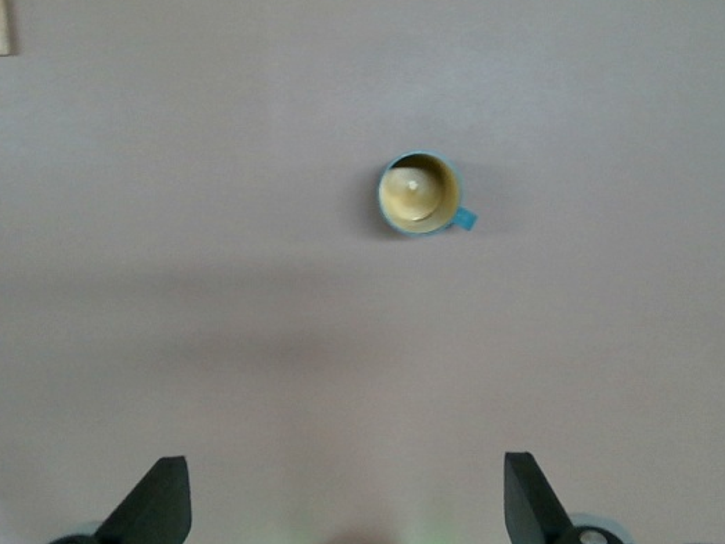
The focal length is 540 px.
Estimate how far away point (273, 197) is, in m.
0.605
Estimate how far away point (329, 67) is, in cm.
58.0
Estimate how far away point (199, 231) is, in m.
0.611
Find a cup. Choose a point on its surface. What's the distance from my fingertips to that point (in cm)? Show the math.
Where the fingertips would meet: at (347, 464), depth: about 16.4 cm
Cup: at (421, 184), depth: about 60.6 cm
Forward = object depth - fingertip depth = 60.6 - 16.4 = 44.2 cm
Right of the fingertips: about 5.4 cm
Down from the fingertips: about -15.5 cm
Straight-line distance = sqrt(forward^2 + right^2 + down^2) = sqrt(44.2^2 + 5.4^2 + (-15.5)^2) = 47.1 cm
